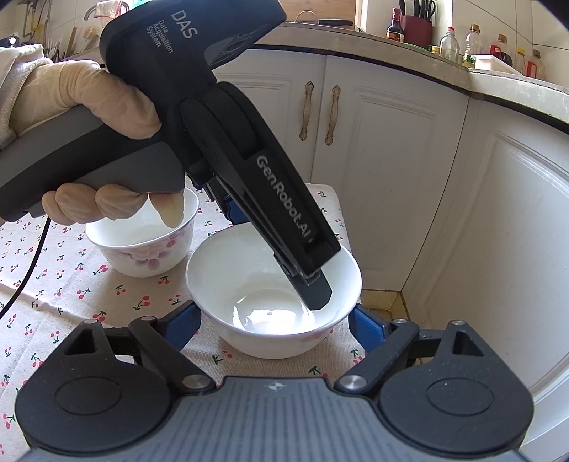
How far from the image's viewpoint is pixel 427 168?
1.923ft

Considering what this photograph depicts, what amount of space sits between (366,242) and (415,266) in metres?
0.203

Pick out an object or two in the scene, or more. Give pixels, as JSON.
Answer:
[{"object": "black cable", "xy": [31, 269]}]

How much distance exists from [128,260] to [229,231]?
0.089 meters

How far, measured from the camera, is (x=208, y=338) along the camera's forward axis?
178mm

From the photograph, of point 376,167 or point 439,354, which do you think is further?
point 376,167

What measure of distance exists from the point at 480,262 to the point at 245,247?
539 millimetres

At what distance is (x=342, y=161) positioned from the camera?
0.606 meters

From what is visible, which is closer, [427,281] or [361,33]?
[361,33]

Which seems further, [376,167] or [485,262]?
[376,167]

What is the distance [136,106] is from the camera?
8.4 cm

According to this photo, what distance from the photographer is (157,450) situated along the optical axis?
0.111 ft

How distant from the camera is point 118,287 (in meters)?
0.210

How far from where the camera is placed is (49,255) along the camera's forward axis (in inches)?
9.17

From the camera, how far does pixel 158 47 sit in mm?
73

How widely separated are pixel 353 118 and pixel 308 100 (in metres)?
0.110

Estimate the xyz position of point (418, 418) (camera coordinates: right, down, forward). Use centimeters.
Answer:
(3.0, 3.7, 4.1)

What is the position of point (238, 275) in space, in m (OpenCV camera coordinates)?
(-0.026, 0.022, 0.183)
